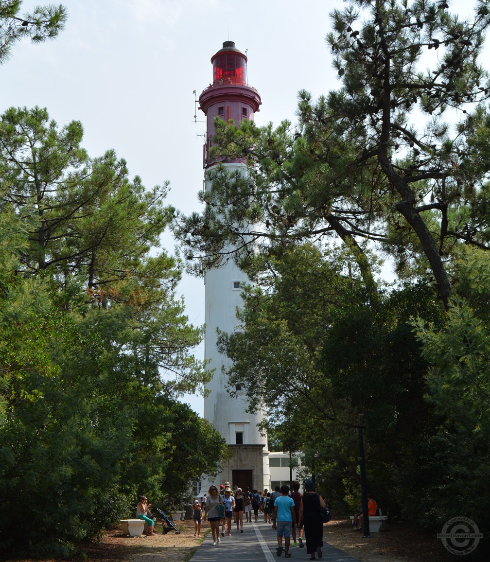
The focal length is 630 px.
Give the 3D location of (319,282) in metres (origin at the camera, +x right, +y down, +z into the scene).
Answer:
(2.26, 0.05, 19.00)

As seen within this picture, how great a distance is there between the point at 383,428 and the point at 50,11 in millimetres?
10036

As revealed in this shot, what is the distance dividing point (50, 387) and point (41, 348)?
0.81m

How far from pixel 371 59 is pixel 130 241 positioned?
33.0 ft

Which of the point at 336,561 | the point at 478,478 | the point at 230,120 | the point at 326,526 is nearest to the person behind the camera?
the point at 478,478

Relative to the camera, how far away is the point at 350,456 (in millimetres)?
19484

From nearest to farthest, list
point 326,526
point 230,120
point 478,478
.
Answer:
point 478,478 < point 230,120 < point 326,526

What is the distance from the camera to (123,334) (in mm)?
14930

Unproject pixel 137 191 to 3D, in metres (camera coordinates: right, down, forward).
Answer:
(-3.76, -3.13, 21.89)

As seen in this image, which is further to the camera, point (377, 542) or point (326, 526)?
point (326, 526)

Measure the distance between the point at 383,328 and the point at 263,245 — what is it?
366cm

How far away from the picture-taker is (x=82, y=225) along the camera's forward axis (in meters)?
18.3

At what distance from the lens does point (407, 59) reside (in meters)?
13.1

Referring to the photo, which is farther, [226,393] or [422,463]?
[226,393]

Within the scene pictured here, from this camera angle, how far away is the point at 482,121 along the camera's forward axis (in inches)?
523

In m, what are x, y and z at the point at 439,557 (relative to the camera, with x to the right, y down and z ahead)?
(3.43, 4.87, 11.05)

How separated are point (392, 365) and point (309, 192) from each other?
13.7 feet

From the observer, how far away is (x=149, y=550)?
15.3m

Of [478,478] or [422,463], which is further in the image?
[422,463]

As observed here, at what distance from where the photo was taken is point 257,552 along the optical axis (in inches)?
543

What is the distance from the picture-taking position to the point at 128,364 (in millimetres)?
14945

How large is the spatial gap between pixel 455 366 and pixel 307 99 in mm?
7638

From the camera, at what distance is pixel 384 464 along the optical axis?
16.1 m
